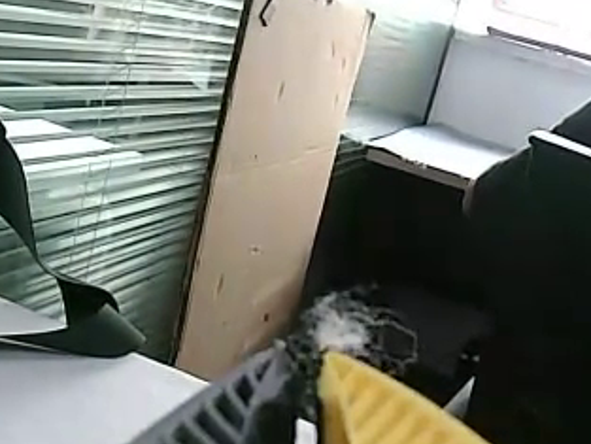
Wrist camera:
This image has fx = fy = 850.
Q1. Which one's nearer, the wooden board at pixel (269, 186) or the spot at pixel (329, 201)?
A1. the wooden board at pixel (269, 186)

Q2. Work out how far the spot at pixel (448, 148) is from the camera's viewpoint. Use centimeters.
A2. ~190.4 cm

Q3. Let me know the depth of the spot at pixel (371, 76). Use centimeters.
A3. ~164.0 cm

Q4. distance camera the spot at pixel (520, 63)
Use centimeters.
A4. ~209.8 cm

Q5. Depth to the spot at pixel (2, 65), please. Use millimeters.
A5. ~733 mm

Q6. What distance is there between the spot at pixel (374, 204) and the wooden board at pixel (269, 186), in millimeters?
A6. ~676 mm

